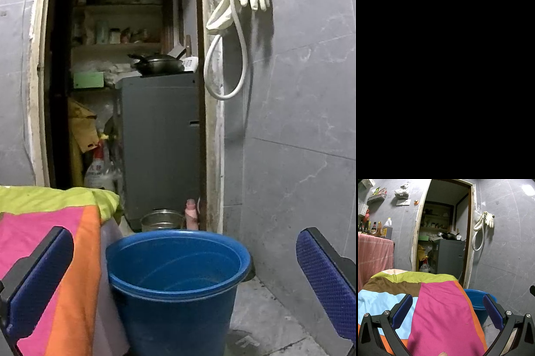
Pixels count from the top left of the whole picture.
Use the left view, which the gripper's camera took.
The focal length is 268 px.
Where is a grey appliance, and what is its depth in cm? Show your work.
Pixel: (162, 144)
Opposite edges: (153, 76), (159, 209)
Size in pixels = sqrt((159 - 153)^2 + (209 - 76)^2) = 133 px
True size ≈ 71.2 cm
Distance = focal length * true size / size in pixels = 268 * 71.2 / 133 = 143.5 cm
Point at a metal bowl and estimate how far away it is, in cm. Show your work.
Pixel: (159, 220)
Opposite edges: (140, 221), (184, 218)
Size in pixels = sqrt((184 - 140)^2 + (221 - 218)^2) = 44 px
True size ≈ 23.0 cm
Distance = focal length * true size / size in pixels = 268 * 23.0 / 44 = 140.1 cm
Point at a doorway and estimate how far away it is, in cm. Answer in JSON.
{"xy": [122, 44], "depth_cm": 212.9}
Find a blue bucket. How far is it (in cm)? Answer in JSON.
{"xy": [177, 300], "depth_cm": 32.6}
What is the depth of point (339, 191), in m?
0.577
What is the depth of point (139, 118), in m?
1.350
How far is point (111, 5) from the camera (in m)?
2.036
